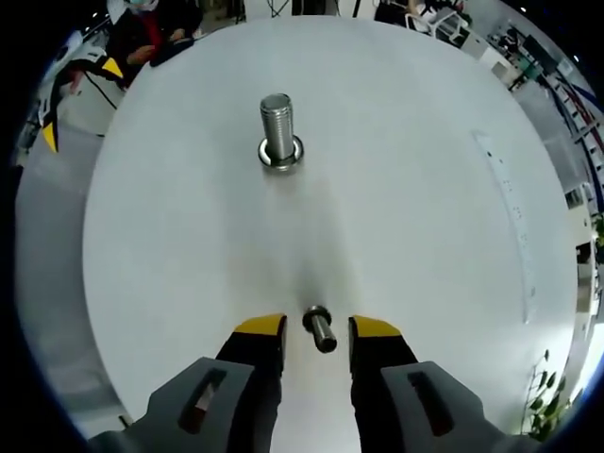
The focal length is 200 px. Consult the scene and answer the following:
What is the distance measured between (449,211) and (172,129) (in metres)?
0.308

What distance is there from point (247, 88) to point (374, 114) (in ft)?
0.486

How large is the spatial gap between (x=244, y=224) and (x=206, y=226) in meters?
0.033

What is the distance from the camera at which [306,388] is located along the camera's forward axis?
11.9 cm

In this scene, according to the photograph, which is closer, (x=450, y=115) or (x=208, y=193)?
(x=208, y=193)

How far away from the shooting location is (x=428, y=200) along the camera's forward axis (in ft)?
0.523

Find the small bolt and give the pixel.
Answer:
[320, 328]

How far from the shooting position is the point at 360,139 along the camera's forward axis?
17.0cm

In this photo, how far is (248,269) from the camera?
0.139 meters

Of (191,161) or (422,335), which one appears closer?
(422,335)

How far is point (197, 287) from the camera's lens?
134mm

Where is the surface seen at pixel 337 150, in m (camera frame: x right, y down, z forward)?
(0.025, -0.071, 0.166)

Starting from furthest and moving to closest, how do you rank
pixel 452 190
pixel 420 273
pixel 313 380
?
pixel 452 190, pixel 420 273, pixel 313 380

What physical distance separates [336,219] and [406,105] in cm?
18.0

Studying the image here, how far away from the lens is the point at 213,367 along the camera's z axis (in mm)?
54

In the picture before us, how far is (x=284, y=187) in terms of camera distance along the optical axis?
0.509 feet

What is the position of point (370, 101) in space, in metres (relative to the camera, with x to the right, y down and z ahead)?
(0.069, -0.147, 0.186)

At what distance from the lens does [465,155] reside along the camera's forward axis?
0.179 meters
